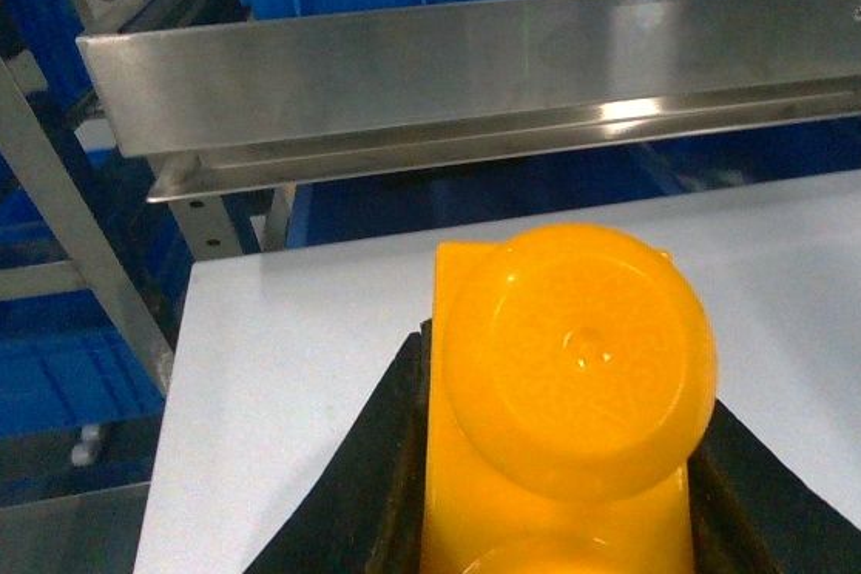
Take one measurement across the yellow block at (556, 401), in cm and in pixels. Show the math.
Physical span ~ 3.1 cm
Opposite edges: (431, 396), (710, 408)
Apparent span = sqrt((710 - 431)**2 + (408 - 396)**2) = 279 px
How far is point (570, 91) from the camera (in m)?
0.369
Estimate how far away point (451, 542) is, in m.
0.069
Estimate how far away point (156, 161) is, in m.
0.418
